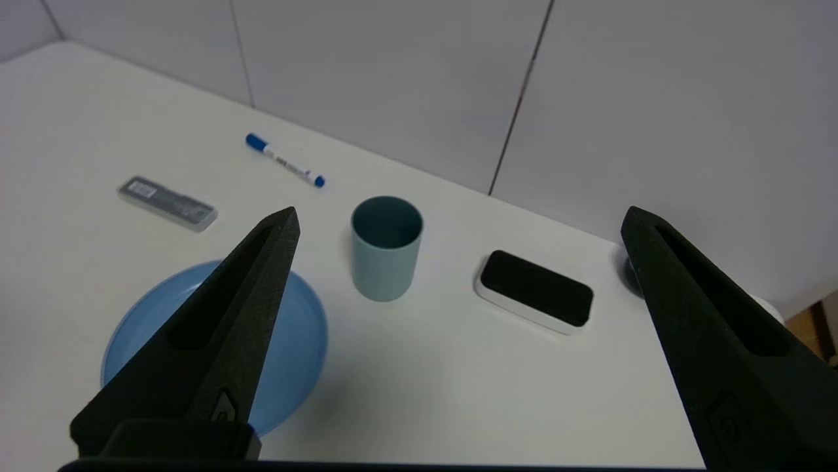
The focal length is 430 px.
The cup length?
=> approx. 0.115 m
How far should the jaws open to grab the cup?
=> approx. 0.063 m
